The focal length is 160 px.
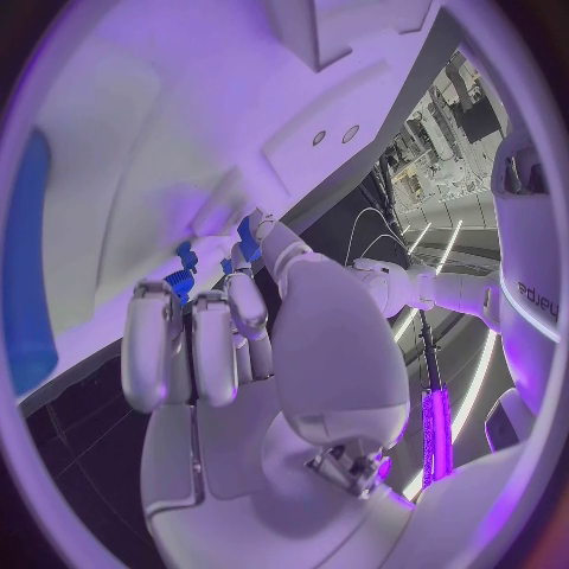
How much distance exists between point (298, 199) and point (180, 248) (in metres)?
0.174

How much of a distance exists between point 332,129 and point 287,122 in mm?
46

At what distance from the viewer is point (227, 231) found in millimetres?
144

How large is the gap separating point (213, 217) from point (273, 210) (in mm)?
97

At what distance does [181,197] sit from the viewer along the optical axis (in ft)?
0.258

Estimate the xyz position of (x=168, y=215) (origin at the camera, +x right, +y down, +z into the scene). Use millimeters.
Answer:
(-68, -34, 81)

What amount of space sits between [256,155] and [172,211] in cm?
6.3

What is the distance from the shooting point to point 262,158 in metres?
0.102

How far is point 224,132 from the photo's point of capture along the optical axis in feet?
0.209

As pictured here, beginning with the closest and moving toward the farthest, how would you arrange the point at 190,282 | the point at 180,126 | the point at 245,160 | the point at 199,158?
the point at 180,126
the point at 199,158
the point at 245,160
the point at 190,282

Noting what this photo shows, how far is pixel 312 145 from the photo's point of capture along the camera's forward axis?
110 millimetres

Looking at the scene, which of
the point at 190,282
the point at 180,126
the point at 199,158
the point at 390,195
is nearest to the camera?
the point at 180,126

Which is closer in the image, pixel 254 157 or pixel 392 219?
pixel 254 157

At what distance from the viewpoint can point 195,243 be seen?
0.134 meters

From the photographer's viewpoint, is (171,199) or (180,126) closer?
(180,126)

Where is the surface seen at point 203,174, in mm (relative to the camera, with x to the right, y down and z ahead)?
(-44, -50, 78)

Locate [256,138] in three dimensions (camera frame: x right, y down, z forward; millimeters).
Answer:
(-14, -71, 81)

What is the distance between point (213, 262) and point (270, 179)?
0.423 ft

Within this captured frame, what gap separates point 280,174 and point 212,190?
57 mm

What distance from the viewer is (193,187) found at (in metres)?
0.080

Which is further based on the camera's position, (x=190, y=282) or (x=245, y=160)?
(x=190, y=282)

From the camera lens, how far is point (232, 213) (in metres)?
0.125

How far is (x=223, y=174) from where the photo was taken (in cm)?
9.0
